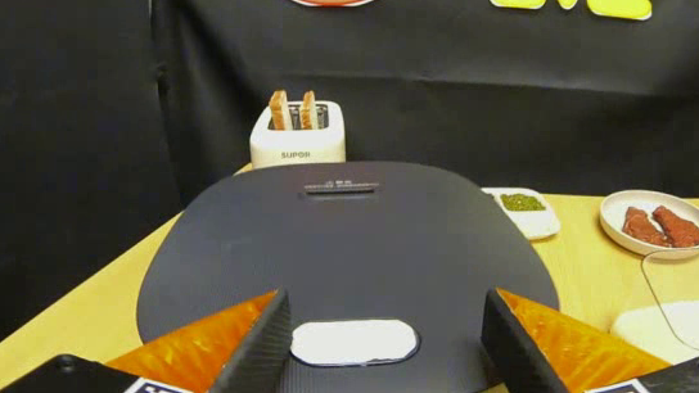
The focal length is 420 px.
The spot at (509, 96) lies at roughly 73cm from the camera.
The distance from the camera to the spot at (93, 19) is 64cm.
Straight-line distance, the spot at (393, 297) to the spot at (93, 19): 84cm.
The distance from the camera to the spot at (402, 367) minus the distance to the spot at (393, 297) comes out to -4cm.
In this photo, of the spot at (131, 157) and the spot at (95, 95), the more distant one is the spot at (131, 157).
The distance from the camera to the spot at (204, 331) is 13cm.
